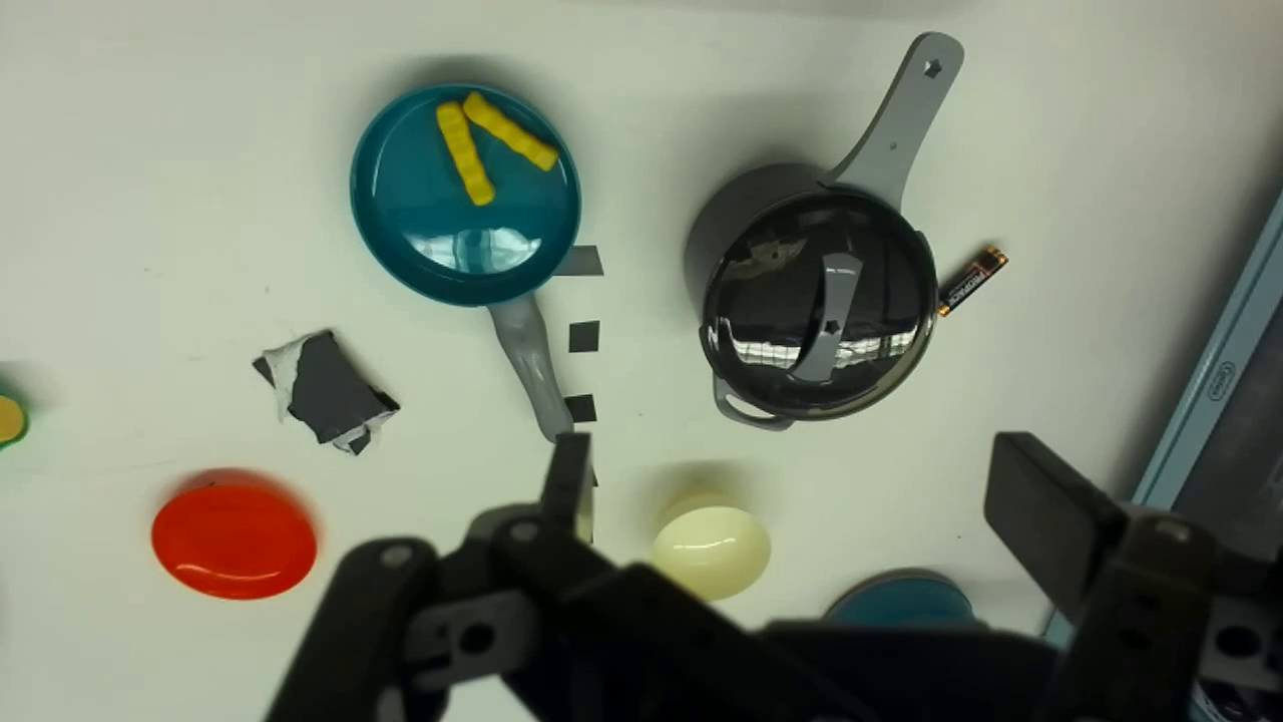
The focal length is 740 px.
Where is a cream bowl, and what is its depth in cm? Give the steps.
Location: (711, 553)
Edge pixels: (672, 519), (758, 578)
Size in pixels = √((758 − 672)² + (578 − 519)²) = 104 px
True size ≈ 7.6 cm
Depth = focal length × true size / size in pixels = 740 × 7.6 / 104 = 54.1 cm
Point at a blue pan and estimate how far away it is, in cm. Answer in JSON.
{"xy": [406, 200], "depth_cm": 38.7}
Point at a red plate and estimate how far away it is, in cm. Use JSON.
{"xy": [236, 542], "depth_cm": 47.6}
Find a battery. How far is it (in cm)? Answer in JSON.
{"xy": [972, 280], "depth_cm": 43.5}
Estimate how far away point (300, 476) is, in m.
0.46
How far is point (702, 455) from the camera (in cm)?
49.1
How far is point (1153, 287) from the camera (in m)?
0.47
